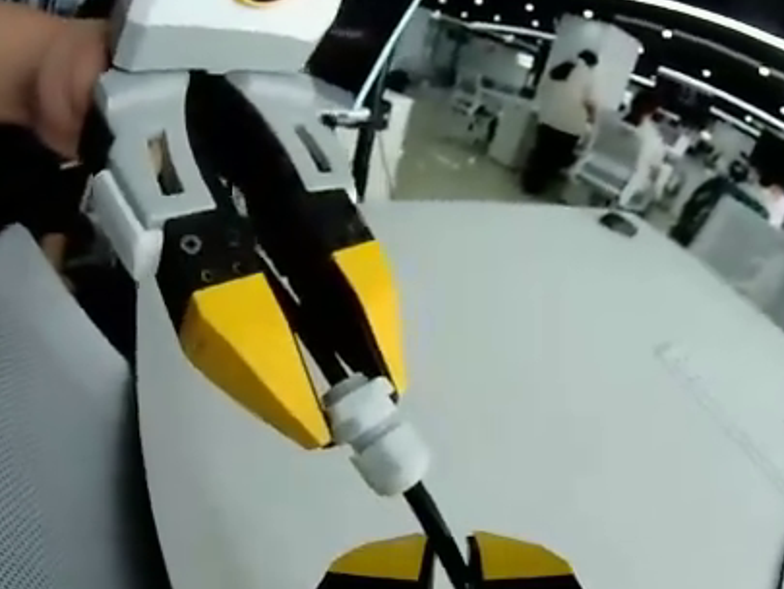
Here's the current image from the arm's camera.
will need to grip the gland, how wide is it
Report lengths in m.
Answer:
0.017 m
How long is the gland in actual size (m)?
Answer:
0.033 m
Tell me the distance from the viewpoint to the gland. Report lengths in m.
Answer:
0.102 m
